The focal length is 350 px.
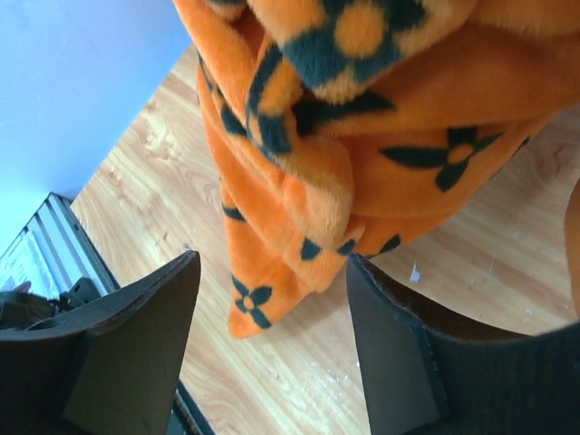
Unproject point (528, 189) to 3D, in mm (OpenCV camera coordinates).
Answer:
(189, -20, 273)

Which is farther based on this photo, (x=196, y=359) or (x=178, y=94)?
(x=178, y=94)

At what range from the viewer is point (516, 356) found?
0.044 meters

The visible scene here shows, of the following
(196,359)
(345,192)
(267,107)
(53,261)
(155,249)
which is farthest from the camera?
(53,261)

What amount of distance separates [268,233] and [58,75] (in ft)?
1.580

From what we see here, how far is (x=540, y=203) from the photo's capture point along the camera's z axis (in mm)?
266

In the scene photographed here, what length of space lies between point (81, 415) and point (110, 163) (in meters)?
0.551

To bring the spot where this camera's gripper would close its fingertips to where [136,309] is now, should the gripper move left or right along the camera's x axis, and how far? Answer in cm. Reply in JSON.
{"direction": "left", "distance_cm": 3.1}

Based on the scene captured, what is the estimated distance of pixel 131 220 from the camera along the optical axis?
0.479m

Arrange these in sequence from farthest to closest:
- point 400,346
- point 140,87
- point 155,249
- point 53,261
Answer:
point 140,87, point 53,261, point 155,249, point 400,346

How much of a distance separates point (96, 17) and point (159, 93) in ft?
0.422

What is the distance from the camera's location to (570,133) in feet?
0.896

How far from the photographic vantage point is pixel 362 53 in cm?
8.2

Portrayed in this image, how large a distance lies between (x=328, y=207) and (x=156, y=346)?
0.085 metres

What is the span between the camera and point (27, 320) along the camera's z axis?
0.327 metres

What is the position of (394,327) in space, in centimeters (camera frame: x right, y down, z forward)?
(2.5, 2.7, 8.3)

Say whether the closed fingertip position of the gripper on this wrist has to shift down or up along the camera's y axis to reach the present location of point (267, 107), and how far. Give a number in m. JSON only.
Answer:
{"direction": "up", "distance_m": 0.052}

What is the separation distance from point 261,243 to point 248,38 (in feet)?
0.529

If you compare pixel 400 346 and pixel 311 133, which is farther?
pixel 311 133

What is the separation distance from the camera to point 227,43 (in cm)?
12.8

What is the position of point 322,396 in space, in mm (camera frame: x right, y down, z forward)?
(29, 151, 293)

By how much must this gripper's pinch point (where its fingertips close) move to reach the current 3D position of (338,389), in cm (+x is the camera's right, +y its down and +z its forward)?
(4.9, 12.4, 14.0)

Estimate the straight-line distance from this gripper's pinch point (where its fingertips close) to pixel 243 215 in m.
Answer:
0.091

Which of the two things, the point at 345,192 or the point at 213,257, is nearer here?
the point at 345,192

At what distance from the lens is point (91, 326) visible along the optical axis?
0.073m

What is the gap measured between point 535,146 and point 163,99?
485 millimetres

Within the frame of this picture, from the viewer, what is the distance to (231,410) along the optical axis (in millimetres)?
325
